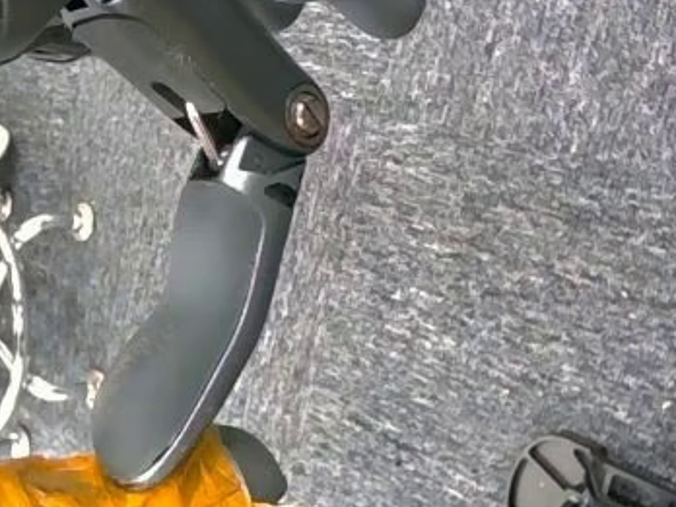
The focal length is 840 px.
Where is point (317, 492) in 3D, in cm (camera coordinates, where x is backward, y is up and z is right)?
(-75.8, -21.5, -2.0)

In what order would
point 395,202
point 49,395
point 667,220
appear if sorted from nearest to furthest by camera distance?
point 667,220
point 395,202
point 49,395

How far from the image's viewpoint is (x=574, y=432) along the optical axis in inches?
23.96

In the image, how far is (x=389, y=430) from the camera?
0.71 metres

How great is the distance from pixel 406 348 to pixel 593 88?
0.25 m

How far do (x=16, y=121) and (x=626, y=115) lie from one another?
0.82 meters

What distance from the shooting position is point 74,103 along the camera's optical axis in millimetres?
1020

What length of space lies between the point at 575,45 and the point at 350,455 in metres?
0.38

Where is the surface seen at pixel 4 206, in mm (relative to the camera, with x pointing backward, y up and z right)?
(-1100, 63, -453)

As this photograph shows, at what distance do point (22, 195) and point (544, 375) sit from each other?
0.75 meters

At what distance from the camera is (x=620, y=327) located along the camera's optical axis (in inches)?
23.19

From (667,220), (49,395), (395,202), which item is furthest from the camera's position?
(49,395)

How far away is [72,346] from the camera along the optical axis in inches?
39.28

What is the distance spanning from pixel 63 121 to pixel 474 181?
599 millimetres

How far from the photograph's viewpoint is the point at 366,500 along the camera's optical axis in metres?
0.73

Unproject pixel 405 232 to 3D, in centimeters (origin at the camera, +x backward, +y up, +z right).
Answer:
(-70.3, 1.8, 5.4)

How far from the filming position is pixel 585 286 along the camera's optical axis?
60.4 centimetres

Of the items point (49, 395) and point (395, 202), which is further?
point (49, 395)

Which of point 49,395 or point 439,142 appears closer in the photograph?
point 439,142

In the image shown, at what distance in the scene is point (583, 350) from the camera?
0.60 meters

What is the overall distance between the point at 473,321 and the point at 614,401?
0.396 feet

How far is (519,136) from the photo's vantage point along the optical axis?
2.094 feet

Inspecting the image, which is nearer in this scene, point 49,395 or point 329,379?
point 329,379
